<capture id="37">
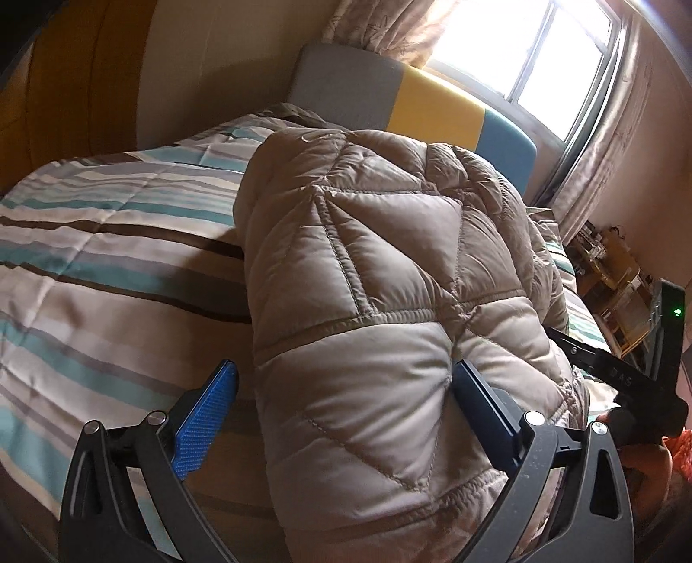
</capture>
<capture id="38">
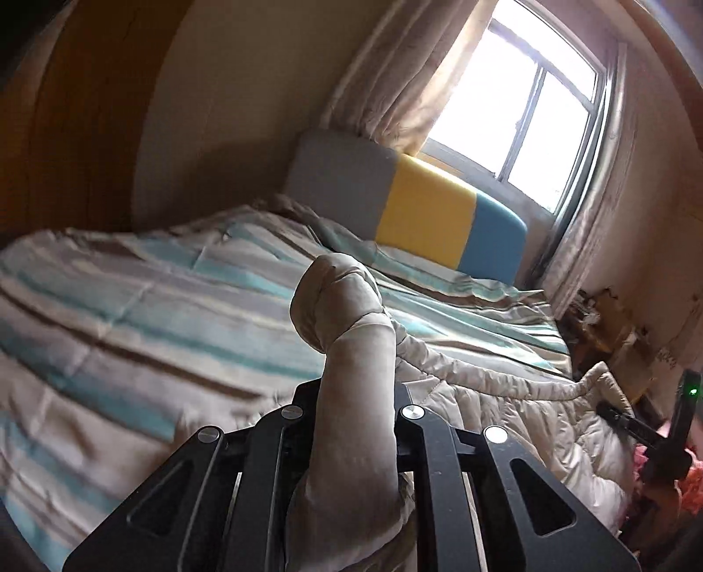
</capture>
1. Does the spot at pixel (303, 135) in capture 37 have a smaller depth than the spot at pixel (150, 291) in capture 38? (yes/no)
Yes
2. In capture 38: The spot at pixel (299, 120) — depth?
40.2 inches
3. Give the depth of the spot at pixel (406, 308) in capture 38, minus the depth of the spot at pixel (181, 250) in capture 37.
16.8 inches
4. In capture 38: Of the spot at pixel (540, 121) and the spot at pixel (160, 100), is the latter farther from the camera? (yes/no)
No
